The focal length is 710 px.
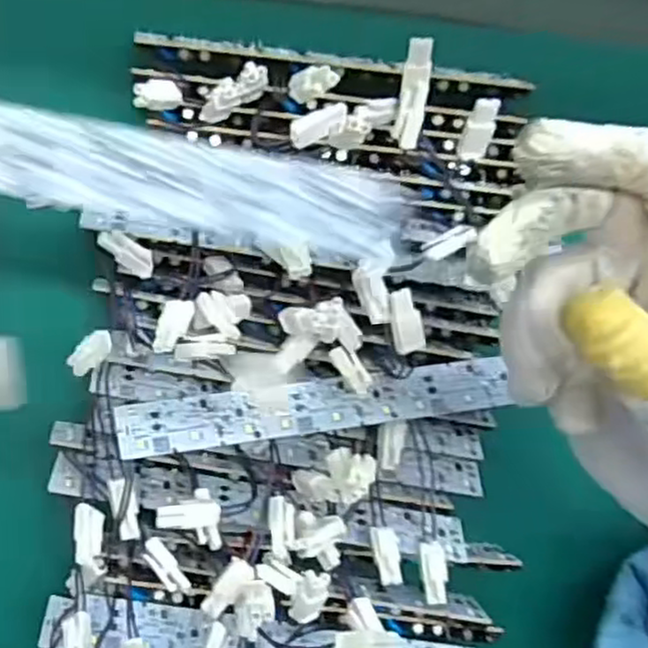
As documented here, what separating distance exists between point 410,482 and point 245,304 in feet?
0.40

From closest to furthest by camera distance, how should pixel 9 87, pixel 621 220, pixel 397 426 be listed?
pixel 621 220 < pixel 397 426 < pixel 9 87

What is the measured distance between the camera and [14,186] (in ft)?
0.64

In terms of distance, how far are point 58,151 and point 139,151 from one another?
0.02 meters

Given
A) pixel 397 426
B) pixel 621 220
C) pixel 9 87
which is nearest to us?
pixel 621 220

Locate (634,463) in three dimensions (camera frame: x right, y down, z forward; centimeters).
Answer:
(10.5, 5.1, 28.9)

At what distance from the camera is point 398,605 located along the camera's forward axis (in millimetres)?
341

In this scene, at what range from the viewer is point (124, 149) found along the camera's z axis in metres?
0.20

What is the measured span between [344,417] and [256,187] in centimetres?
13.8

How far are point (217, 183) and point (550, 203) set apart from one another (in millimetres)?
107

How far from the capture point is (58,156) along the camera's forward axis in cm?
19.6

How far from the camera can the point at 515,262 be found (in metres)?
0.25

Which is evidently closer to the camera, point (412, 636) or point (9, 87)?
point (412, 636)

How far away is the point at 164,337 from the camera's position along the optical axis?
0.27m

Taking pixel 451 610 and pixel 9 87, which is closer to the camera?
pixel 451 610

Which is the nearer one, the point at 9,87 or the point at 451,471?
the point at 451,471

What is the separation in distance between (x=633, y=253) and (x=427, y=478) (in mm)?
147

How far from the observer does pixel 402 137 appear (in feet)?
1.05

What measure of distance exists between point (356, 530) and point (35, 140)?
22.7 cm

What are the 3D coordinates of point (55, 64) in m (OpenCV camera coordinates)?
(-0.202, -0.193, 0.506)

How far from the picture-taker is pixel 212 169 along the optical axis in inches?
8.31

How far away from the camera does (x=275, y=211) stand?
221 millimetres

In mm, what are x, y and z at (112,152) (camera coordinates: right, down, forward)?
(-63, -50, 201)
